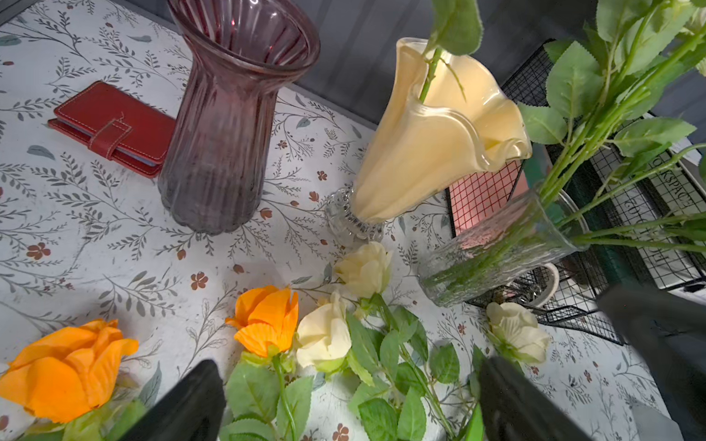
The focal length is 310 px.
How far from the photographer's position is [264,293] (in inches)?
11.08

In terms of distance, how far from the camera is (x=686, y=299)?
4.74 inches

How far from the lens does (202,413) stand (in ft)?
0.281

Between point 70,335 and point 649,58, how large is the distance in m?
0.463

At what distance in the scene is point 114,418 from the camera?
22.1 centimetres

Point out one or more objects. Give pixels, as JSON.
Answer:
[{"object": "clear vase", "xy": [494, 248]}]

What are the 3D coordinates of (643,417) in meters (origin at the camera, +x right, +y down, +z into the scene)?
(0.473, 0.298, 0.530)

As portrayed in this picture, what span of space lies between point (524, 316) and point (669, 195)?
277mm

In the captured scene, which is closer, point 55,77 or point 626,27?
point 626,27

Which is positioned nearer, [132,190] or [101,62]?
[132,190]

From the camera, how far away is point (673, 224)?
287 mm

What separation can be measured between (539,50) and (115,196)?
589 millimetres

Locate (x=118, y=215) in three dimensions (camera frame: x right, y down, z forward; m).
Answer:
(-0.230, -0.005, 0.298)

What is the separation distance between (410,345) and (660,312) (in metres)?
0.288

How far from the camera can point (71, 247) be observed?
0.885 ft

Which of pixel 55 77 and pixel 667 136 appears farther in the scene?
pixel 55 77

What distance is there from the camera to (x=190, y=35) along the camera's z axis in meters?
0.168

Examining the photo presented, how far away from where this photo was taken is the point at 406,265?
44.8 centimetres
